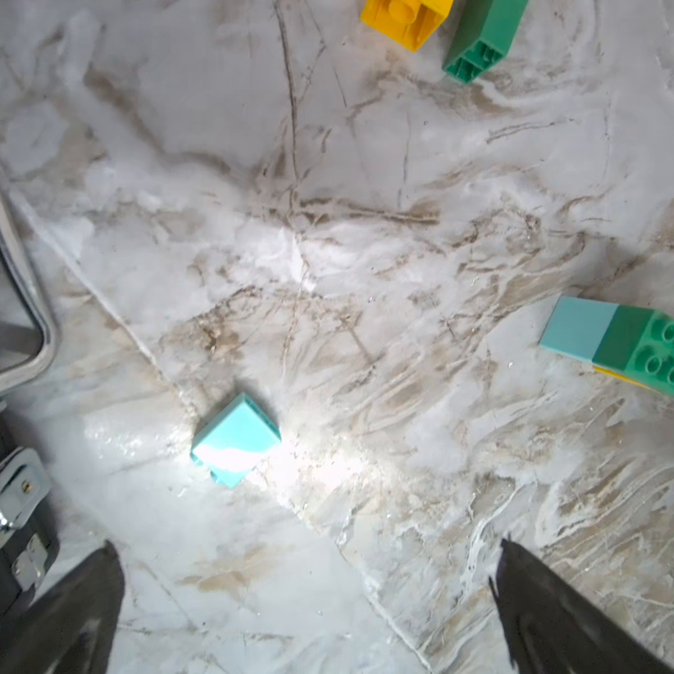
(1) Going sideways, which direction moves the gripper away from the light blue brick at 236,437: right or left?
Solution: right
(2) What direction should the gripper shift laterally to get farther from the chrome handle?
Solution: right
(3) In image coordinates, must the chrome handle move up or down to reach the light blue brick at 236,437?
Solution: down
